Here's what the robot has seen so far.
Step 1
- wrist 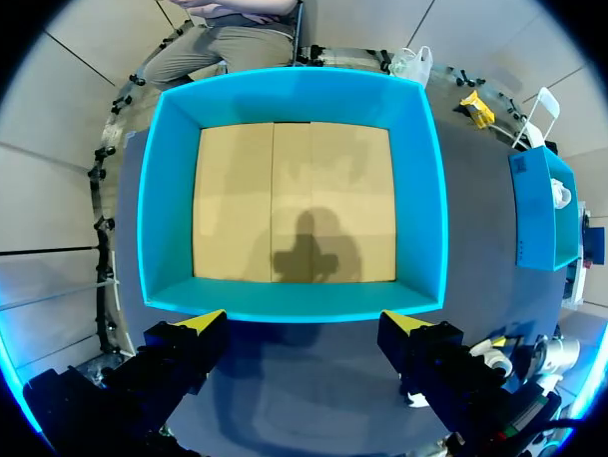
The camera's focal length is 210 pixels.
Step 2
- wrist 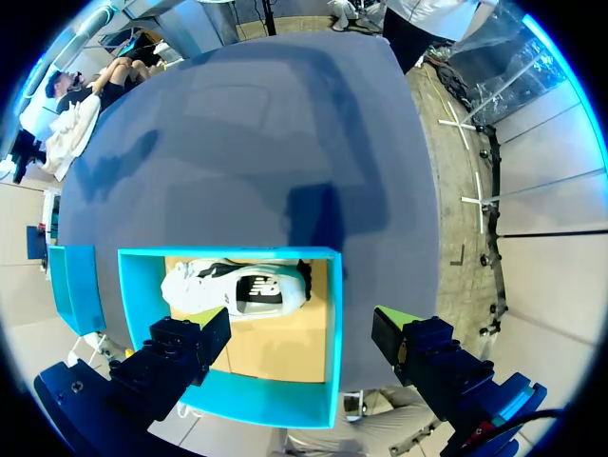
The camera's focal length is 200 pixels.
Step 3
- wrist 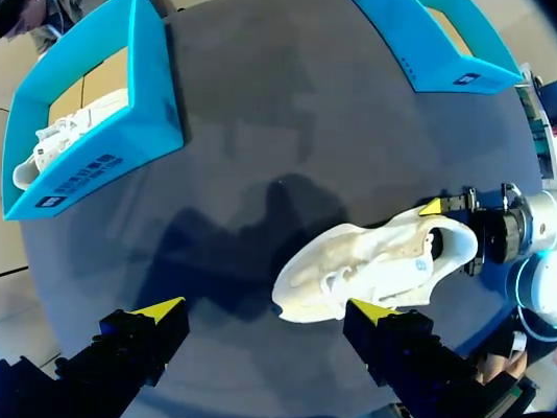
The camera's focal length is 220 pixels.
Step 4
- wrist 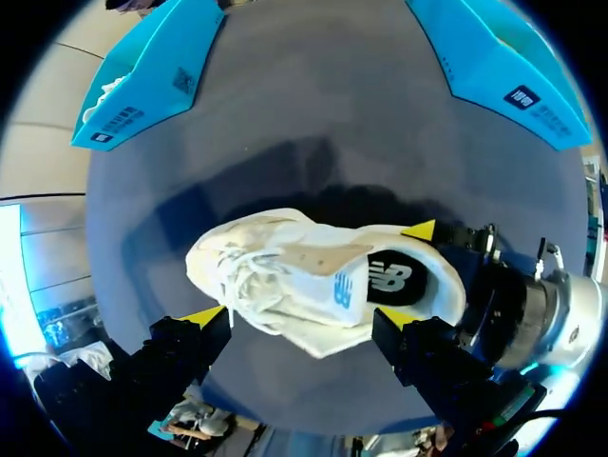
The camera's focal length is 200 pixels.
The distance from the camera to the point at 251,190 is 24.4 centimeters.
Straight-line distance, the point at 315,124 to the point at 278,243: 15.4 centimeters.
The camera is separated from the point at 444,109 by 18.3 centimeters.
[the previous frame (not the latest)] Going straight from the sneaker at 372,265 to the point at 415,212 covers 14.7 centimeters.
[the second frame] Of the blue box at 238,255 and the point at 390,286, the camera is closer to the blue box at 238,255.
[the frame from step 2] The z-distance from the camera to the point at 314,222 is 36.4 centimeters.
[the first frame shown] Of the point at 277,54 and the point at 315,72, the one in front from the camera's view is the point at 315,72.
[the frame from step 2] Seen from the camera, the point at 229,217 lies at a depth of 37.5 centimeters.
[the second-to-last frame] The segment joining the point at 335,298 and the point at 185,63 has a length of 41.8 centimeters.
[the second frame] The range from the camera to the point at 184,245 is 37.9 centimeters.
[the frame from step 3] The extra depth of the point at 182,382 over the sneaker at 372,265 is 8.6 centimeters.
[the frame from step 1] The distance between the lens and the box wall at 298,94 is 26.2 centimeters.
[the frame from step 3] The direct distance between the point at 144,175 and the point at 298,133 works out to 24.2 centimeters.
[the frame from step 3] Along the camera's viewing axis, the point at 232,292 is 30.1 centimeters out.
